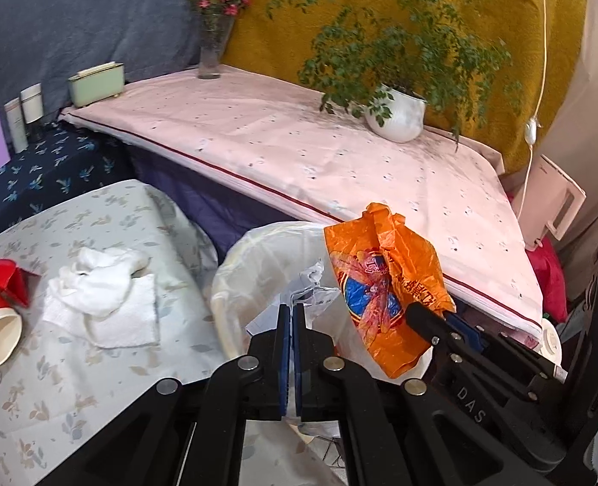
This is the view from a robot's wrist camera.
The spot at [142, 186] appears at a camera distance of 0.372 metres.
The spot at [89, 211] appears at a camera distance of 0.302 metres.
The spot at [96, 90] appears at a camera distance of 0.526 metres.
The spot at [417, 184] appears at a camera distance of 0.462 metres.
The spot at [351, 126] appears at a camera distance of 0.628 metres.
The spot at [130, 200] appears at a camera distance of 0.338 metres.
